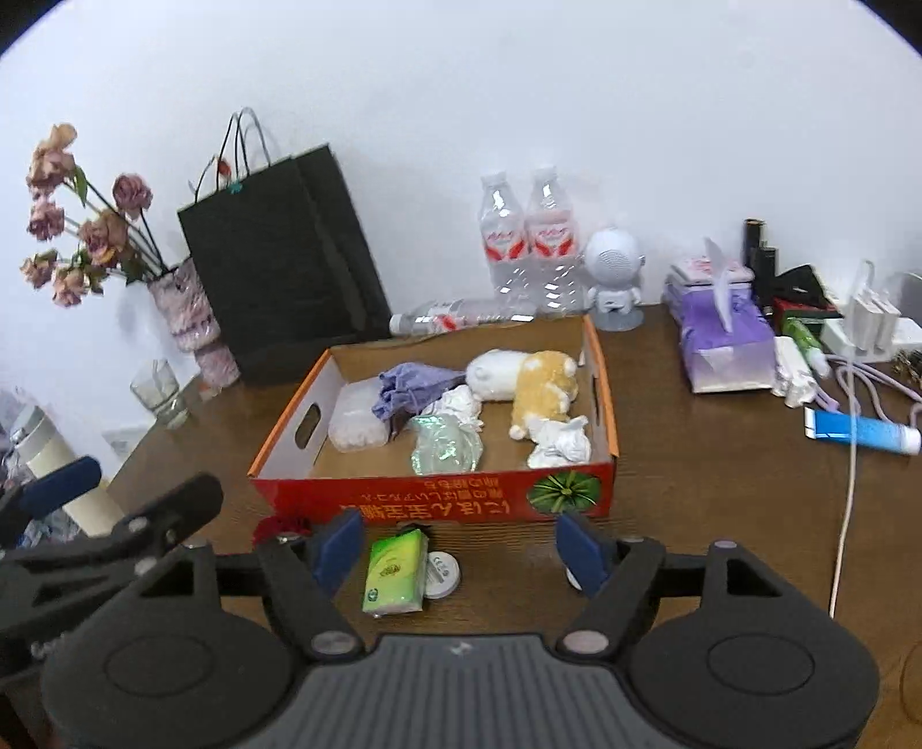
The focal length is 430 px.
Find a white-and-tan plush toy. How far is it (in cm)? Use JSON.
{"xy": [545, 386], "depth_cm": 40.1}
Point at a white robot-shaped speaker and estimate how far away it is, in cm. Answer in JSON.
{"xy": [612, 258], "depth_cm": 49.3}
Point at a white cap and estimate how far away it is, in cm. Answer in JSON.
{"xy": [443, 573], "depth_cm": 32.0}
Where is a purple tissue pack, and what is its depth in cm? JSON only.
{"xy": [737, 360], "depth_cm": 36.6}
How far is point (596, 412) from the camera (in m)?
0.383
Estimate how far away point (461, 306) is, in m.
0.564
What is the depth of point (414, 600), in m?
0.290
